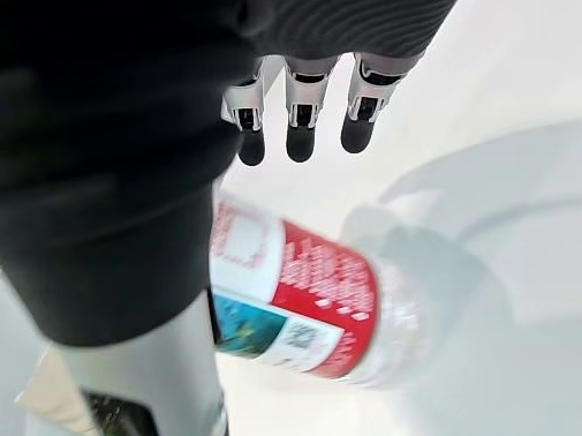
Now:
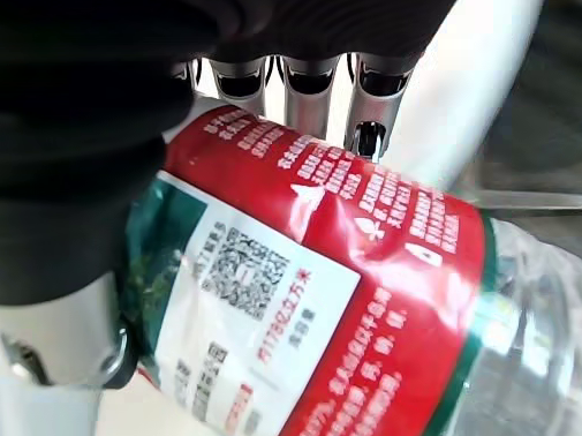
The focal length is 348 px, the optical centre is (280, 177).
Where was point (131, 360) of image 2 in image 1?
on the gripper
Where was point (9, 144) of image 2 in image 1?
on the gripper
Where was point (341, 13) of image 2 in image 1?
on the gripper
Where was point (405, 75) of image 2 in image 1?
on the gripper
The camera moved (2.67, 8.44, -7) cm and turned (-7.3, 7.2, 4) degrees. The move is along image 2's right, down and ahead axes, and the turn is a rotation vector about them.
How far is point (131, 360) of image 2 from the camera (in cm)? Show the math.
In image 1: it moves with the camera, so can't triangulate
Depth ≈ 8.2 cm
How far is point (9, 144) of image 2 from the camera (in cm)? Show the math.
In image 1: it moves with the camera, so can't triangulate
Depth ≈ 4.3 cm
